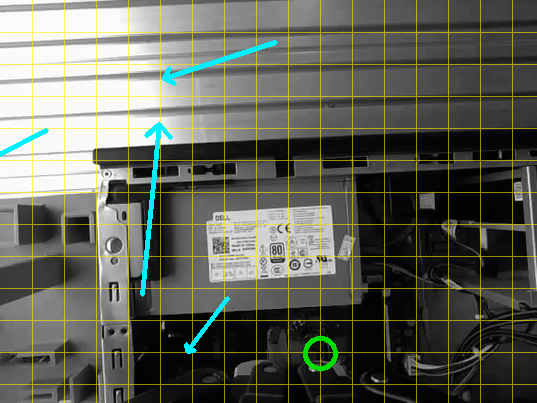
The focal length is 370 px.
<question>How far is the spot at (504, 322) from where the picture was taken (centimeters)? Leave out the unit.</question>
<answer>30.8</answer>
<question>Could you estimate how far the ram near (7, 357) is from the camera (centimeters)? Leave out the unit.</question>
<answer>35.0</answer>
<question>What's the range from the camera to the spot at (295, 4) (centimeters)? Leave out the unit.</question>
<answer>38.8</answer>
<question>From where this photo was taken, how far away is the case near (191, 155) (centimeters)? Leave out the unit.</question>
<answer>21.1</answer>
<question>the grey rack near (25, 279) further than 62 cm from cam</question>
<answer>No.</answer>
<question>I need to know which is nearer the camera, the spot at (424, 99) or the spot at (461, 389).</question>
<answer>spot at (461, 389)</answer>
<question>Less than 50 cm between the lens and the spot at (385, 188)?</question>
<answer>Yes.</answer>
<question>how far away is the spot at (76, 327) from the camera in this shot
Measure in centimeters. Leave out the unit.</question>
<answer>36.5</answer>
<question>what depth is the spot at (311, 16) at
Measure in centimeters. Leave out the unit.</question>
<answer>38.8</answer>
